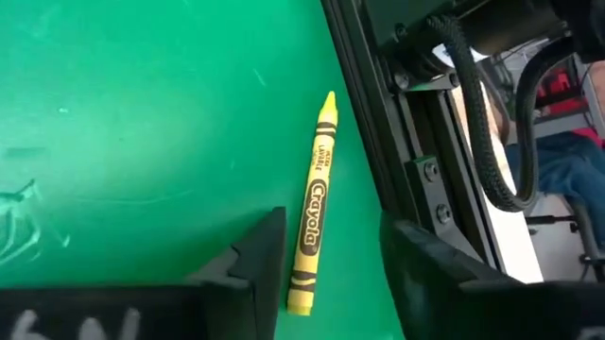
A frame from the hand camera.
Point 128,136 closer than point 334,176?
Yes.
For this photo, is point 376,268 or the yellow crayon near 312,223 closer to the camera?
The yellow crayon near 312,223.
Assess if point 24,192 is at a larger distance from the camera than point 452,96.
No.
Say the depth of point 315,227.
12.5 cm.
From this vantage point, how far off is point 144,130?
10.0 cm.
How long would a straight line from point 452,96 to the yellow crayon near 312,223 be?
11.4 cm.
